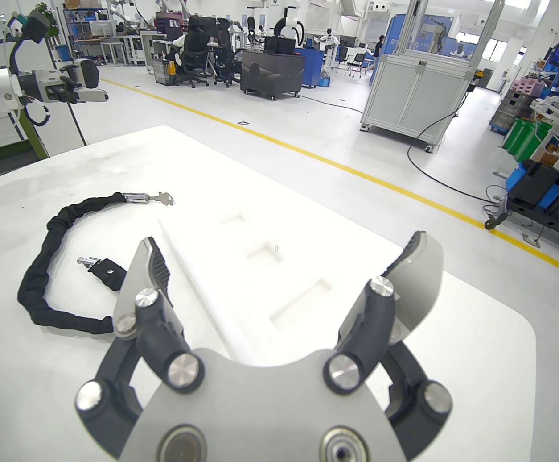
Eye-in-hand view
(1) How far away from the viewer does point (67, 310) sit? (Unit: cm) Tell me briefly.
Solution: Around 25.0 cm.
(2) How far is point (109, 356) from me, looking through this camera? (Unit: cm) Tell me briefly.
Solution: Looks like 7.1 cm.
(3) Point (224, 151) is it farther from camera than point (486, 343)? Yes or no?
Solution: yes
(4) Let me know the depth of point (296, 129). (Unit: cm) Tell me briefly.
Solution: 261.9 cm, roughly.
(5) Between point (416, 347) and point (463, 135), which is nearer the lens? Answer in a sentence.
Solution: It's point (416, 347).
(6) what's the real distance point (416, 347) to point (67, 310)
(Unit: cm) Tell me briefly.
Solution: Around 44.5 cm.
